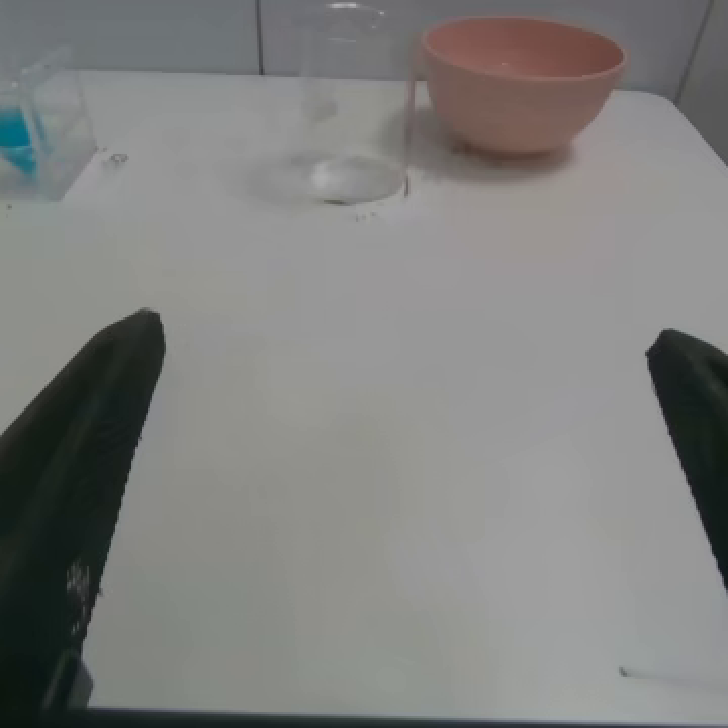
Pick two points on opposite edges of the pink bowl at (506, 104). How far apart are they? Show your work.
True size ≈ 12.7 cm
Opposite edges: (427, 86), (613, 86)
Size in pixels = 613 − 427 = 186 px
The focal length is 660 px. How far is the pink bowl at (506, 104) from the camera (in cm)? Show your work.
Distance from the camera = focal length × true size ÷ size in pixels = 660 × 12.7 ÷ 186 = 45.1 cm
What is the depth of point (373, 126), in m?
0.543
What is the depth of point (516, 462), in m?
0.280
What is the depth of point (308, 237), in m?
0.412
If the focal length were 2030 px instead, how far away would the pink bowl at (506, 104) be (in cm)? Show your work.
Distance from the camera = focal length × true size ÷ size in pixels = 2030 × 12.7 ÷ 186 = 138.6 cm
